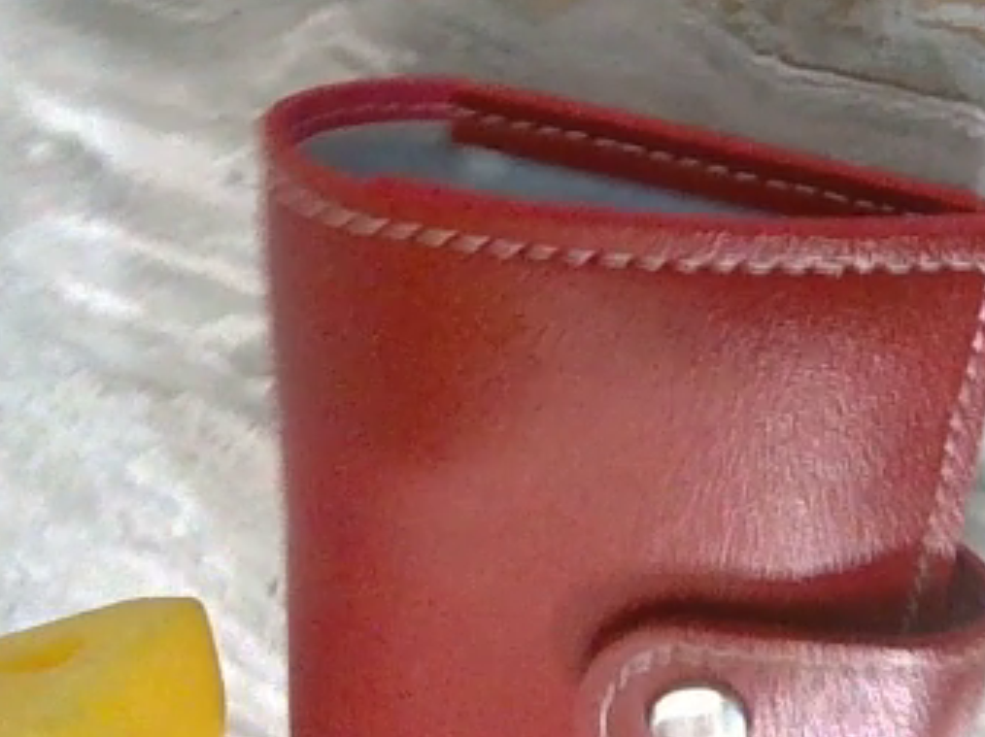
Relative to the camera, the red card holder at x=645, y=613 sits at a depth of 0.110 m.
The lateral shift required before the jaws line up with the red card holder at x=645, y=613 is 0.003 m left.
